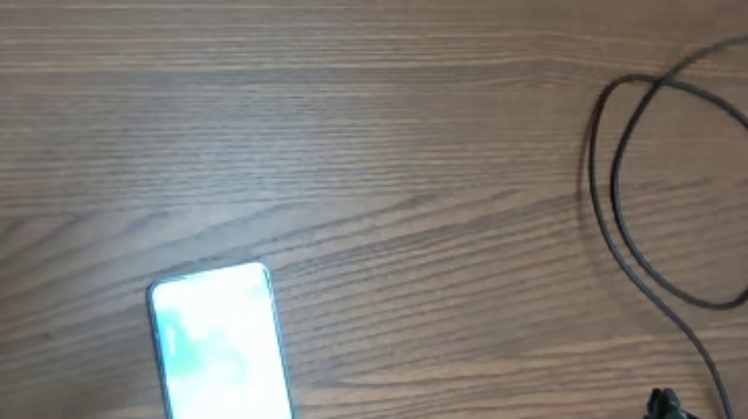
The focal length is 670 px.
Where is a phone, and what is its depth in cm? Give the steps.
Location: (210, 309)
Opposite edges: (169, 413), (286, 392)
Apparent size = √((286 - 169)² + (413 - 392)²) = 119 px
Physical size ≈ 7.2 cm
Depth = focal length · physical size / apparent size = 670 · 7.2 / 119 = 40.5 cm
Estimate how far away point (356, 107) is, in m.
0.474
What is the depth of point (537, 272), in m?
0.499
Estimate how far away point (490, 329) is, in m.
0.480
